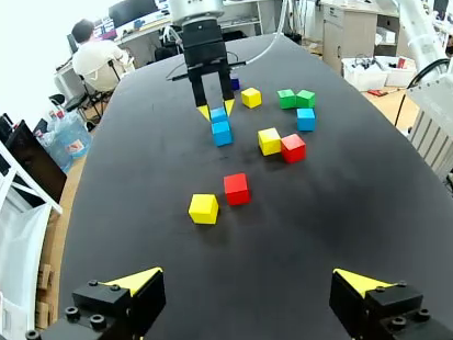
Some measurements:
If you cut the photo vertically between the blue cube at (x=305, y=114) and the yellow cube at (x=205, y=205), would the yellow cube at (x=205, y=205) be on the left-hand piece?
yes
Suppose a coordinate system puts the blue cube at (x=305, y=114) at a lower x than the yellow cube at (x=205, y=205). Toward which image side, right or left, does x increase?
left
